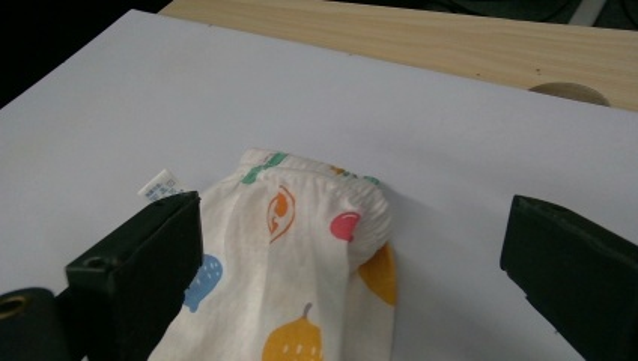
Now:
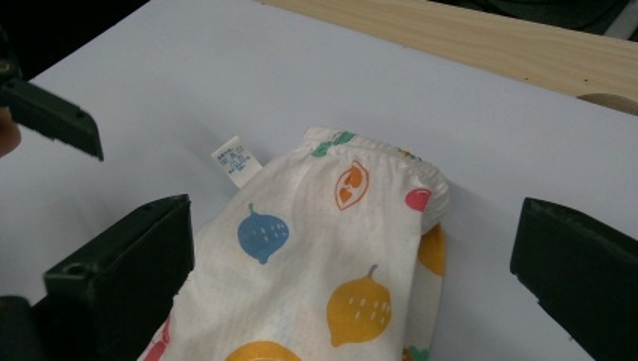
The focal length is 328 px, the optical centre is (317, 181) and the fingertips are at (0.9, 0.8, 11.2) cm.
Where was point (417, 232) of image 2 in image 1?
[344, 264]
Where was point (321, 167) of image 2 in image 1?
[249, 196]
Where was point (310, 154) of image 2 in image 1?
[241, 181]
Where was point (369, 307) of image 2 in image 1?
[306, 355]
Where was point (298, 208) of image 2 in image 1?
[230, 243]
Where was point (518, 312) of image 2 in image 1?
[478, 338]
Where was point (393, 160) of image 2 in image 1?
[321, 181]
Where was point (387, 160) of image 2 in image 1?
[314, 182]
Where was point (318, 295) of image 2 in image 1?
[255, 343]
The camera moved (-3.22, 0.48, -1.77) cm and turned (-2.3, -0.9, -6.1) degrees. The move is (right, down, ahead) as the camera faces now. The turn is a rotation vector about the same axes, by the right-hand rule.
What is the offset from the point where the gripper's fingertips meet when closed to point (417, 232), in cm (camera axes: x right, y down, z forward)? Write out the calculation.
In image 1: (344, 264)
Lens distortion: small
Without the rotation = (344, 264) rotated by (2.3, 0.9, 6.1) degrees = (341, 253)
Parallax in x = 341 - 417 = -76 px
Pixels from centre = 341 - 317 = 24 px
Depth = (focal length · move right - pixels from centre · move ahead) / parallax = (328 · (-3.22) - 24 · (-1.77)) / (-76) = (-1056.16 - (-42.48)) / (-76) = -1013.68 / (-76) = 13.3 cm
Right of the camera = (x - centre x) · depth / focal length = (417 - 317) · 13.3 / 328 = 4.1 cm
Down from the camera = (y - centre y) · depth / focal length = (232 - 181) · 13.3 / 328 = 2.1 cm
From the fingertips = (right, down, depth) - fingertips = (4.1, 2.1, 13.3) - (0.9, 0.8, 11.2) = (3.2, 1.3, 2.1) cm
Between the fingers? no
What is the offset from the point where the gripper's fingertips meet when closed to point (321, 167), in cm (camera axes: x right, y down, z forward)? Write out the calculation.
In image 1: (249, 196)
Lens distortion: small
Without the rotation = (249, 196) rotated by (2.3, 0.9, 6.1) degrees = (254, 176)
Parallax in x = 254 - 321 = -67 px
Pixels from centre = 254 - 317 = -63 px
Depth = (focal length · move right - pixels from centre · move ahead) / parallax = (328 · (-3.22) - (-63) · (-1.77)) / (-67) = (-1056.16 - 111.51) / (-67) = -1167.67 / (-67) = 17.4 cm
Right of the camera = (x - centre x) · depth / focal length = (321 - 317) · 17.4 / 328 = 0.2 cm
Down from the camera = (y - centre y) · depth / focal length = (167 - 181) · 17.4 / 328 = -0.7 cm
From the fingertips = (right, down, depth) - fingertips = (0.2, -0.7, 17.4) - (0.9, 0.8, 11.2) = (-0.7, -1.5, 6.2) cm
Between the fingers? no
